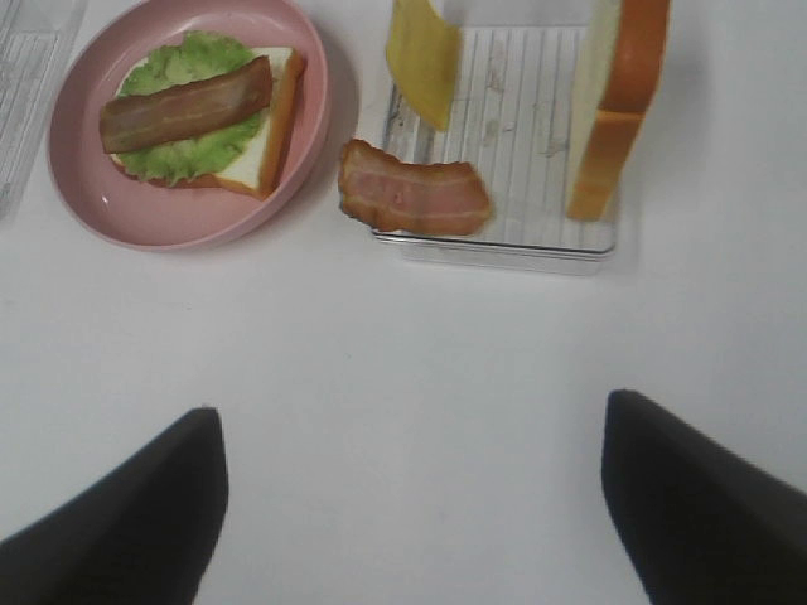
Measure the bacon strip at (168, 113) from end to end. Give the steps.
Physical span ≈ 12.4 cm
Endpoints: (101, 133), (271, 84)
Apparent span = √((271 − 101)² + (133 − 84)²) = 177 px
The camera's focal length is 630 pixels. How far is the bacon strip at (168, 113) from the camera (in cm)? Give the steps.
Distance from the camera = focal length × physical span / apparent span = 630 × 12.4 / 177 = 44.1 cm
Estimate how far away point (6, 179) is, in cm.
47.6
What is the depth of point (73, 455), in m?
0.40
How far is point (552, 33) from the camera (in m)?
0.42
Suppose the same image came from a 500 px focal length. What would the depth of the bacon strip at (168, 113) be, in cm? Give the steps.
Distance from the camera = focal length × physical span / apparent span = 500 × 12.4 / 177 = 35.0 cm
